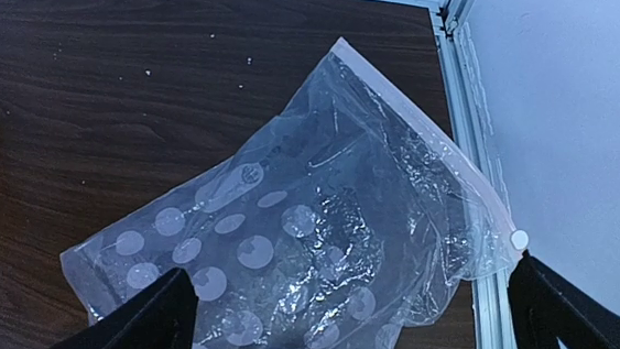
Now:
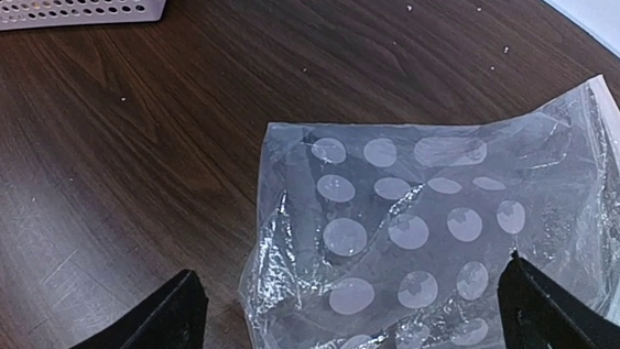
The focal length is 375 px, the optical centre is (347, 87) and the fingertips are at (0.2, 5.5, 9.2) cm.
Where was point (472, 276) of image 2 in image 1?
[285, 293]
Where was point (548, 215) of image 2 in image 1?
[336, 198]
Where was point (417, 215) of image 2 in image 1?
[211, 265]
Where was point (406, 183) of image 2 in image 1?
[197, 238]
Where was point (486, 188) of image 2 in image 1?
[269, 205]
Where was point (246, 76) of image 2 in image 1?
[44, 213]
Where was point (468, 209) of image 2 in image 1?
[253, 236]
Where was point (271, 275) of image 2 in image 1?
out of view
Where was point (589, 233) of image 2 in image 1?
[388, 194]
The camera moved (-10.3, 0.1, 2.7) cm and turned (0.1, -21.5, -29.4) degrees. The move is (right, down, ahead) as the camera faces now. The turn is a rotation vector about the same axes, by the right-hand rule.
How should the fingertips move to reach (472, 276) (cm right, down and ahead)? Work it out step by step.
Match in image 1: (285, 293)
Lens distortion: too large to triangulate
Depth by eye ≈ 21.5 cm
Right of the camera ≈ 8.2 cm
Down from the camera ≈ 12.4 cm
From the fingertips = (right, down, depth) − fingertips = (8.2, 12.4, 21.5) − (0.2, 5.5, 9.2) = (8.0, 6.9, 12.3) cm
If I closed now, would that point be between the fingertips? no
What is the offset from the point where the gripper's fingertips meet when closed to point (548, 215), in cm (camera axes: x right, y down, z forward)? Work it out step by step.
Match in image 1: (336, 198)
Lens distortion: too large to triangulate
Depth by eye ≈ 25.8 cm
Right of the camera ≈ 16.1 cm
Down from the camera ≈ 10.2 cm
From the fingertips = (right, down, depth) − fingertips = (16.1, 10.2, 25.8) − (0.2, 5.5, 9.2) = (15.9, 4.7, 16.6) cm
If I closed now, would that point be between the fingertips? no
